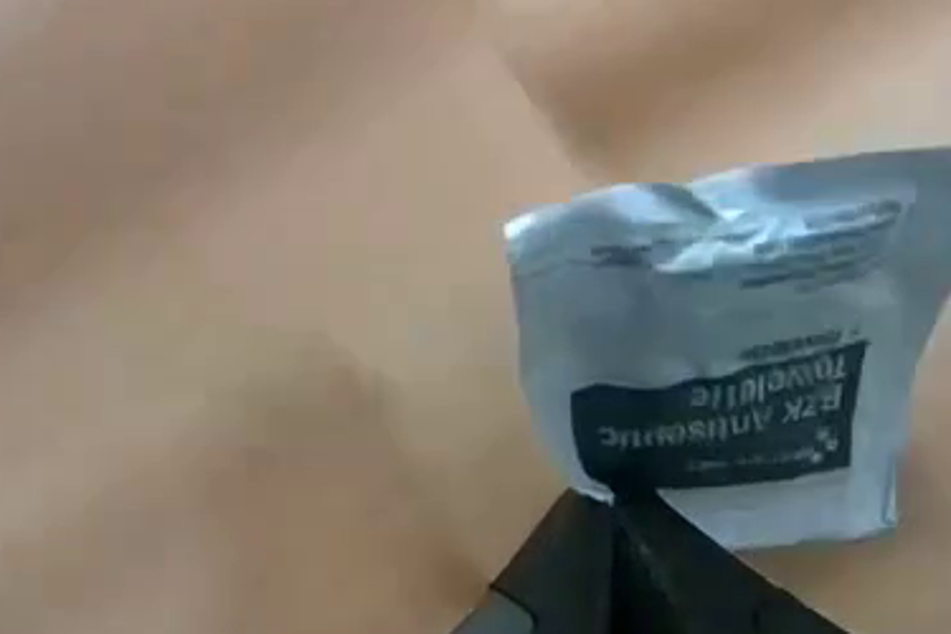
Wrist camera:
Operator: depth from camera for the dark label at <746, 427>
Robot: About 3.7 in.
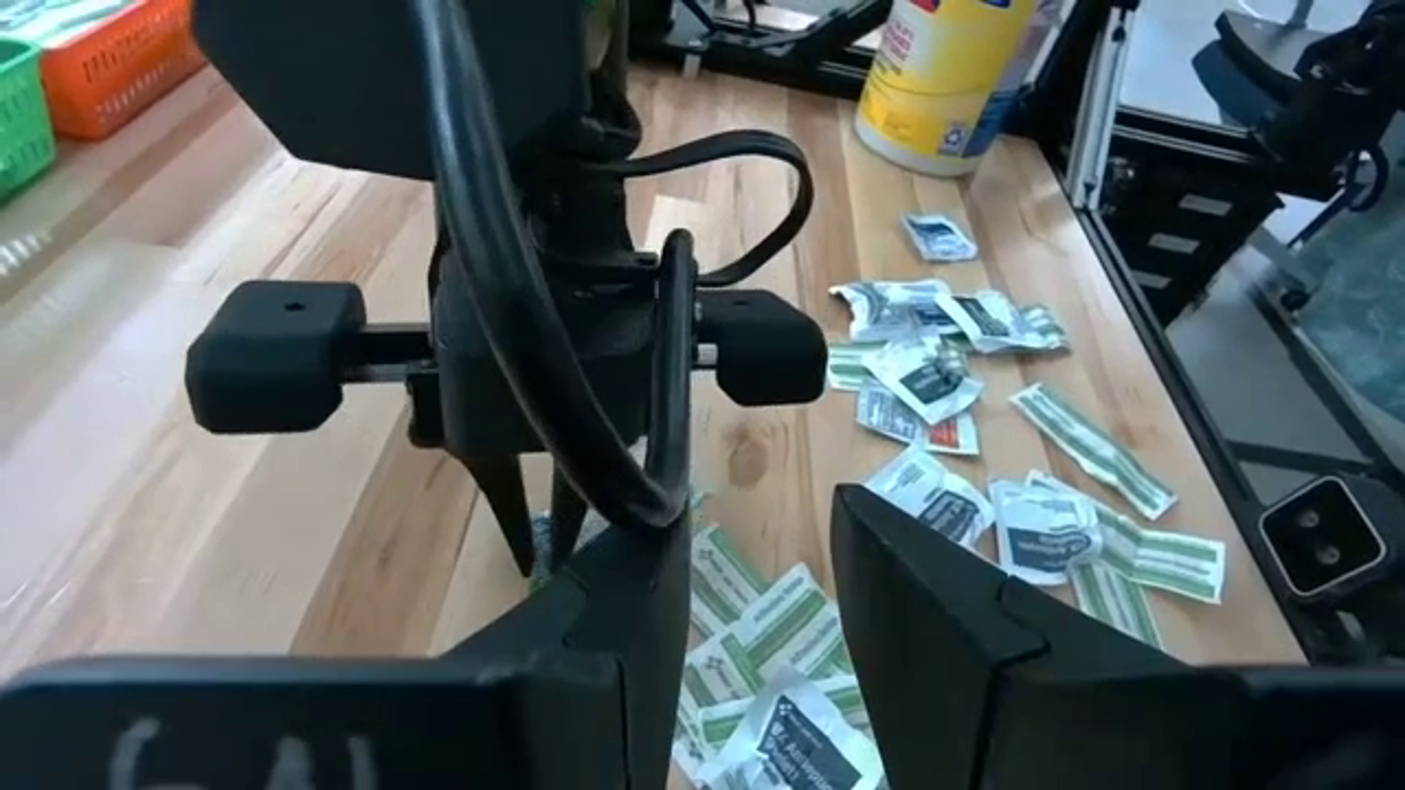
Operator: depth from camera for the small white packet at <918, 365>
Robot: About 14.7 in.
